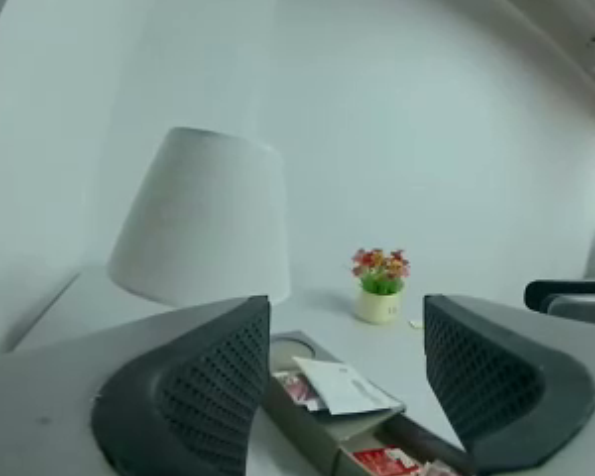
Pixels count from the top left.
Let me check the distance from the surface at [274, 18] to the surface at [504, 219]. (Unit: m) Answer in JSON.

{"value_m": 1.783}

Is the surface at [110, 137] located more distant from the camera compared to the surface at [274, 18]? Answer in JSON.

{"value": false}

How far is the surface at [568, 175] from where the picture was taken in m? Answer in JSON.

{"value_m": 1.936}

